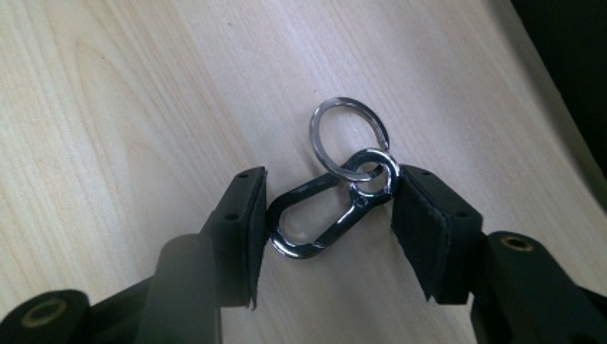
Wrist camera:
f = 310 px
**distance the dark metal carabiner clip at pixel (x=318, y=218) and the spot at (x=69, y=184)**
About 0.091 meters.

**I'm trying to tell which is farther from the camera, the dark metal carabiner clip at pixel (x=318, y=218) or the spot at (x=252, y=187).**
The dark metal carabiner clip at pixel (x=318, y=218).

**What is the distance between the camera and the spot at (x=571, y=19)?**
About 0.096 meters.

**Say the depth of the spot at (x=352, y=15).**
About 0.113 meters.

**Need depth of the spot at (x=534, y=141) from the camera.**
About 0.110 meters.

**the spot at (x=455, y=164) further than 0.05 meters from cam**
Yep.

